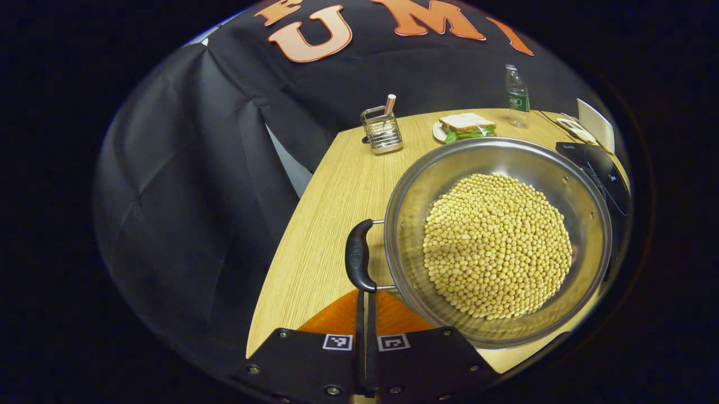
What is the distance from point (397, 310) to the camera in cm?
9.6

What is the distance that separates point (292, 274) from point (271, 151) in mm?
626

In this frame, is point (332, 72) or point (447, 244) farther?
point (332, 72)

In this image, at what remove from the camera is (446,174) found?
214mm

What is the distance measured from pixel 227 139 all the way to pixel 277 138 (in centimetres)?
24.3

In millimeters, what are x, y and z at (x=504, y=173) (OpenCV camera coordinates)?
(214, -54, 197)

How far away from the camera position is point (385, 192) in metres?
0.286

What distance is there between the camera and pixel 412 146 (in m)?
0.373

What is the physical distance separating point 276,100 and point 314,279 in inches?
29.41

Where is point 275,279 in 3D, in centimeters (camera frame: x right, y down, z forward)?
(-12.1, 12.2, 22.0)

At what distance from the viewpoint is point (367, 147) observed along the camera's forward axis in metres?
0.445

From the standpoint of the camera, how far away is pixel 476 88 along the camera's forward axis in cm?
41.1

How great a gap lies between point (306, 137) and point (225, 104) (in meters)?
0.408

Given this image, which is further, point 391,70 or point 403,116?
point 403,116

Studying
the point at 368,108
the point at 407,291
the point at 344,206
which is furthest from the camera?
the point at 368,108

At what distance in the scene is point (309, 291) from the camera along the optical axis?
0.192 meters

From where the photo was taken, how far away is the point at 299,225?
295mm

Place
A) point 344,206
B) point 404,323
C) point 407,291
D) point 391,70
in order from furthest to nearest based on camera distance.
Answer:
1. point 391,70
2. point 344,206
3. point 407,291
4. point 404,323

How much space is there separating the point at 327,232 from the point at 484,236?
0.689ft

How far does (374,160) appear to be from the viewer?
0.379 meters

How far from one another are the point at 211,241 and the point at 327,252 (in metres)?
0.446

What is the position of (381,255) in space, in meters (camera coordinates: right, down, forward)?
(0.026, 0.068, 0.206)

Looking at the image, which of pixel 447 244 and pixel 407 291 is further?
pixel 447 244
